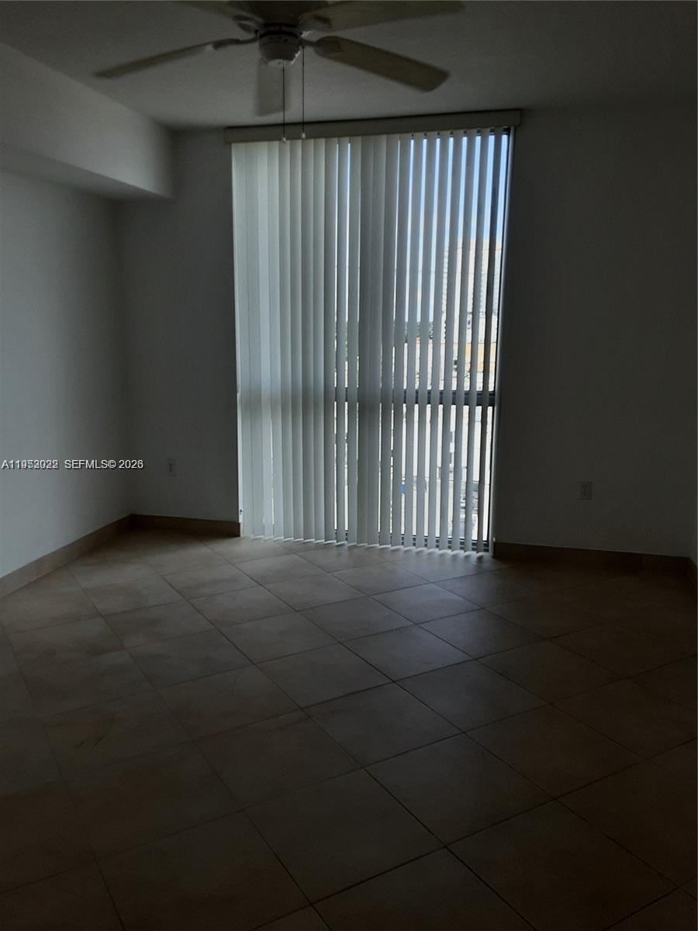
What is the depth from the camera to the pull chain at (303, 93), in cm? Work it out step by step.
Edge pixels: (303, 47), (303, 140)
True span across the line of sight ≈ 31.9 cm
Span in pixels = 140 - 47 = 93 px
Focal length ≈ 730 px
Depth = focal length · true span / span in pixels = 730 · 31.9 / 93 = 250.4 cm
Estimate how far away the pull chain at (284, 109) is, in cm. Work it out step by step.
Edge pixels: (284, 66), (283, 141)
True span across the line of sight ≈ 25.9 cm
Span in pixels = √((284 - 283)² + (141 - 66)²) = 75 px
Depth = focal length · true span / span in pixels = 730 · 25.9 / 75 = 252.1 cm
